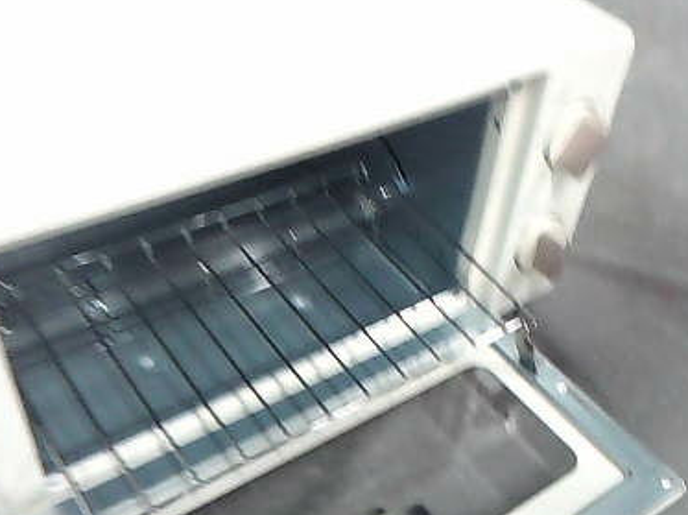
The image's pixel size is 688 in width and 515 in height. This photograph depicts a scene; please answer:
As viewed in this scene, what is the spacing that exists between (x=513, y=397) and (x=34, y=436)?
0.275m

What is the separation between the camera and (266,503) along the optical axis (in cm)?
43.8

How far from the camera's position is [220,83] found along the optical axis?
0.358m

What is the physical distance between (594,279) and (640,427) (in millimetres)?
131

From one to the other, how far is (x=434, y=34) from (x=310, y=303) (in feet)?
0.603

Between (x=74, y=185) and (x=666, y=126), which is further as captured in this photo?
(x=666, y=126)

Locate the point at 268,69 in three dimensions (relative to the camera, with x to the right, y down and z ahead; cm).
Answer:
(-3.2, -8.0, 37.0)

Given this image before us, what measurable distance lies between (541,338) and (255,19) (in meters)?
0.275

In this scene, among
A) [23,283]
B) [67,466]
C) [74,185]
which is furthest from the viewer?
[23,283]

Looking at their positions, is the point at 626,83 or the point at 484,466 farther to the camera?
the point at 626,83

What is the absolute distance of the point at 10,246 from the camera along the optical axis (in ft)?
0.957

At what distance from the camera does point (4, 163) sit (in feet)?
1.006

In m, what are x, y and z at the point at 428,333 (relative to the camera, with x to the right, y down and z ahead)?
(0.050, 0.044, 0.489)

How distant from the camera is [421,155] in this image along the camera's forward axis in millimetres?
488

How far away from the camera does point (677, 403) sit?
51.1 cm

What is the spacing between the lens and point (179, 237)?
0.542 metres

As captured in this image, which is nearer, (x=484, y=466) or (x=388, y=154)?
(x=484, y=466)

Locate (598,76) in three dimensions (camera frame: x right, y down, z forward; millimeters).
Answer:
(128, -91, 425)

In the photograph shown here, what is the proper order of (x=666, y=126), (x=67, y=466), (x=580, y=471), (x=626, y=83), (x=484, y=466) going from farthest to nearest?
1. (x=626, y=83)
2. (x=666, y=126)
3. (x=484, y=466)
4. (x=580, y=471)
5. (x=67, y=466)

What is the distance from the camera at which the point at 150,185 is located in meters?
0.308

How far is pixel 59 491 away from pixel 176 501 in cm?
6.0

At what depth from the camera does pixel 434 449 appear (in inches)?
18.54

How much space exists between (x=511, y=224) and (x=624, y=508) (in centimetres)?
16.4
